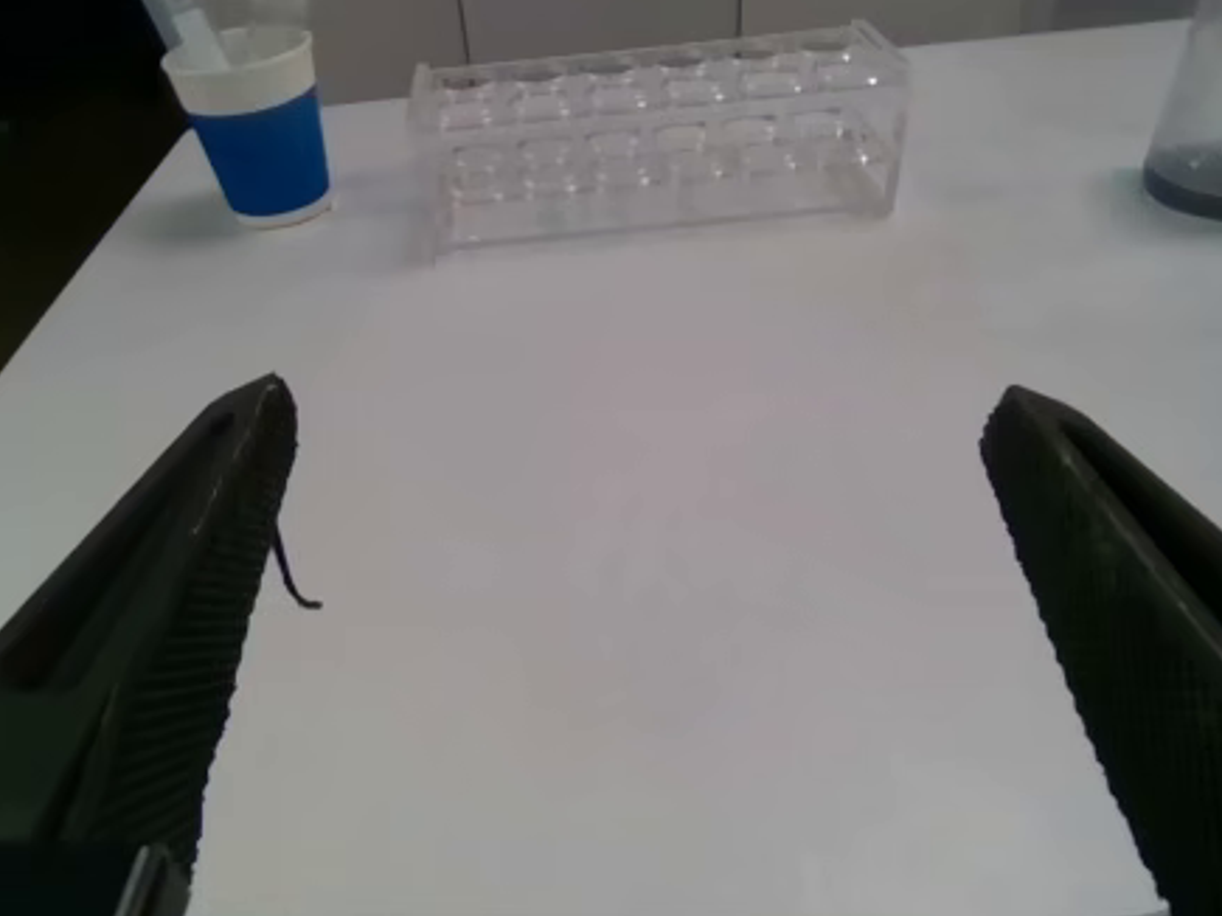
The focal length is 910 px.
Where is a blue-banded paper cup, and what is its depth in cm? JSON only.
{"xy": [248, 99], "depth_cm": 46.0}
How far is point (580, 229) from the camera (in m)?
0.472
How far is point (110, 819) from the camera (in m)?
0.070
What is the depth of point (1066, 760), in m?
0.233
